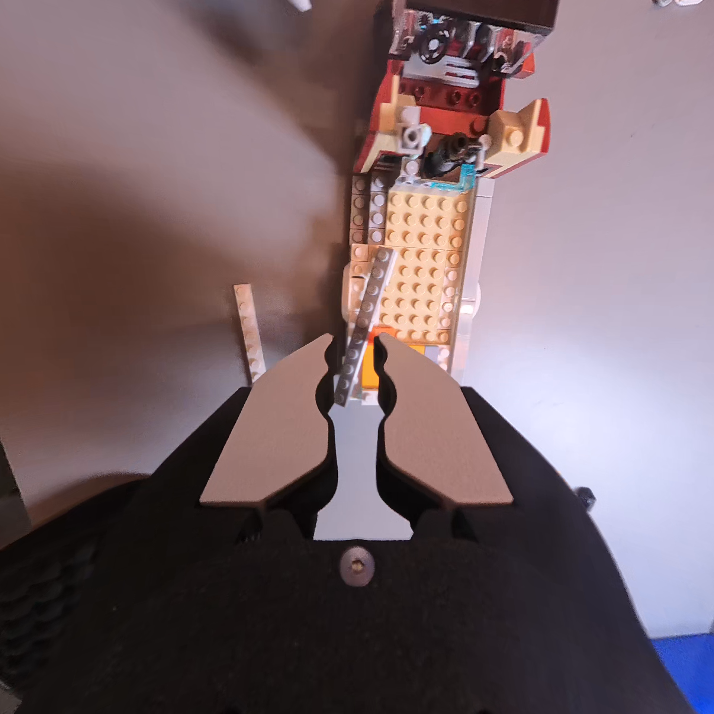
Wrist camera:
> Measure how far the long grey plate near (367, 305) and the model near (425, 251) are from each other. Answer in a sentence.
The distance separating the long grey plate near (367, 305) and the model near (425, 251) is roughly 4.1 centimetres.
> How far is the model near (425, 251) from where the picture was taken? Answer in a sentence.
The distance from the camera to the model near (425, 251) is 14.8 centimetres.
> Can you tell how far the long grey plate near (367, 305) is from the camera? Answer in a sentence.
The depth at the long grey plate near (367, 305) is 14.3 centimetres.
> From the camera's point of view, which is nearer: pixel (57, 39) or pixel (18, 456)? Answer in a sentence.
Of pixel (57, 39) and pixel (18, 456), the lower depth value goes to pixel (57, 39).
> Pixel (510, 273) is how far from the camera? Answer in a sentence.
The estimated depth of pixel (510, 273) from the camera is 17.8 centimetres.
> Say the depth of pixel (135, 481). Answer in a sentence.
From the viewpoint of this photo, pixel (135, 481) is 18.2 centimetres away.
